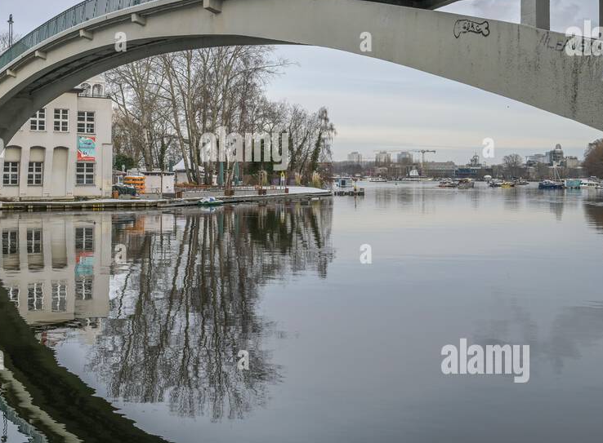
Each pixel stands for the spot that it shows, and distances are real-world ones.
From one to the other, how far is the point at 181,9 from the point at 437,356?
42.9 ft

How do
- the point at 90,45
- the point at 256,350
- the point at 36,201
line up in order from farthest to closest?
the point at 36,201
the point at 90,45
the point at 256,350

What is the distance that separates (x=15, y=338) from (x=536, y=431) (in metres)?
7.04

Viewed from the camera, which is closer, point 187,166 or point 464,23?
point 464,23

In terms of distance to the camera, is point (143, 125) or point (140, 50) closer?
point (140, 50)

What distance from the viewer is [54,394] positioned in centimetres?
818

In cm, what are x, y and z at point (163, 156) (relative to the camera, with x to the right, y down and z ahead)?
(-1180, -556, 6531)

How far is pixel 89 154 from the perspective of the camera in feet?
151

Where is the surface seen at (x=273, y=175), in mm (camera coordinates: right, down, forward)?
(-2883, -4622, 78185)

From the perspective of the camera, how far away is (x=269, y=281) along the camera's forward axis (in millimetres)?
16285

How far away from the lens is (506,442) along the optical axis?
6932 mm

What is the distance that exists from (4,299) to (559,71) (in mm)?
9880

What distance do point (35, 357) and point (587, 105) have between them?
25.1ft

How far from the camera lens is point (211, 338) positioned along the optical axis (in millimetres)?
10700

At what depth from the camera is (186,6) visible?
63.8 feet

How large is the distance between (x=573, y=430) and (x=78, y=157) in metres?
41.8

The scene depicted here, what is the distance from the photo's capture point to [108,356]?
31.8 ft

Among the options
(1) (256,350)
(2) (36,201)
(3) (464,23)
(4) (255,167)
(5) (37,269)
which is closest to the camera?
(1) (256,350)

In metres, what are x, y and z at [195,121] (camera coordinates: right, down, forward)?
(-7.89, -7.42, 57.24)

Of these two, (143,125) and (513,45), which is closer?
(513,45)

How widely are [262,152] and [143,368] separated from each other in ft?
213

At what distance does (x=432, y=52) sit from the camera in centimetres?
1248

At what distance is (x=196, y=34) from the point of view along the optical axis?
759 inches
